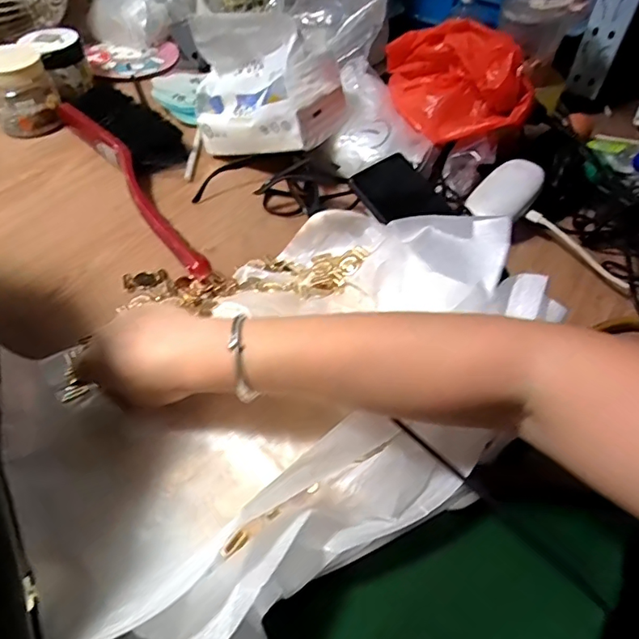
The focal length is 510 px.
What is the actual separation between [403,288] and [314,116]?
244mm

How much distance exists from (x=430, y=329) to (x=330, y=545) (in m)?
0.145

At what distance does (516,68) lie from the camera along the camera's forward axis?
511 millimetres

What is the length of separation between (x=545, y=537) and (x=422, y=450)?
10.3 cm

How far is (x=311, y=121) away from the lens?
543mm

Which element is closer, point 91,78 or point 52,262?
point 52,262

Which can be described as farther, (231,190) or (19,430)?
(231,190)

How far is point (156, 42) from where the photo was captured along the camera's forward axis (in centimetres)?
83.2

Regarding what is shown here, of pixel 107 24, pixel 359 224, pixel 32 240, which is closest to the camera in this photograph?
pixel 359 224

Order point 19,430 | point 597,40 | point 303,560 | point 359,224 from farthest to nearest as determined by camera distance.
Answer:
point 597,40
point 359,224
point 19,430
point 303,560

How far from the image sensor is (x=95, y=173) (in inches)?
24.25

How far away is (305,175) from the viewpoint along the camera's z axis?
0.565 metres

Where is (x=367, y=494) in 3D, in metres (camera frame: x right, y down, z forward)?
(0.031, 0.111, 0.325)

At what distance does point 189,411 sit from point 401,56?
1.588 ft

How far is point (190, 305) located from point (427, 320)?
0.256 m

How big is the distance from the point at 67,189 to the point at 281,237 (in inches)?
10.58

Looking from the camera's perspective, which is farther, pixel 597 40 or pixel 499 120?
pixel 597 40

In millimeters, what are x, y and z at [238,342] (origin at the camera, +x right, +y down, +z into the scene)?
(-49, 14, 308)

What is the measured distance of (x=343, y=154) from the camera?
57.8 centimetres

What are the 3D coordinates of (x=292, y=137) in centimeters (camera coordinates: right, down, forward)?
(-2.9, -19.2, 53.9)

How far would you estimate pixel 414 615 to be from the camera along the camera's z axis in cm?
32.4

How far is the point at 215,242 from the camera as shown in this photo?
546 mm

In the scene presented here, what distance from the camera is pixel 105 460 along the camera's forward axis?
33.8 centimetres
